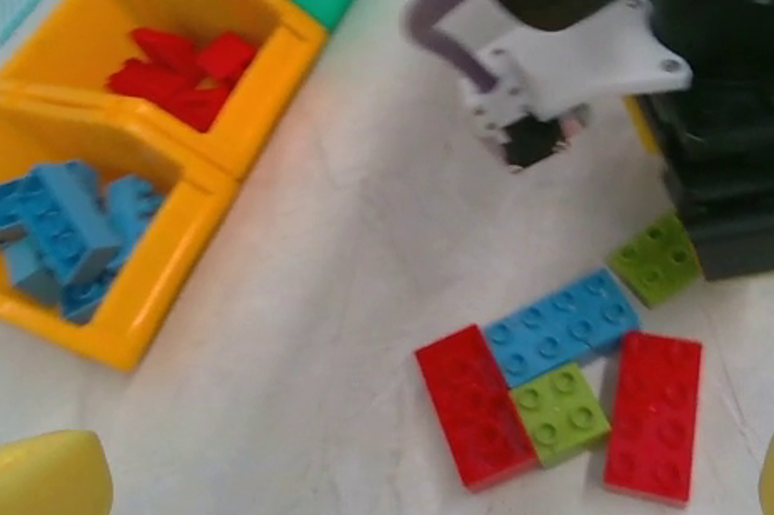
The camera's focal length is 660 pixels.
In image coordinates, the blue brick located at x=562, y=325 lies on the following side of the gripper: right.
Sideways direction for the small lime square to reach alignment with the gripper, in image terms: left.
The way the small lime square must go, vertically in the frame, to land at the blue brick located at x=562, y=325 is up.
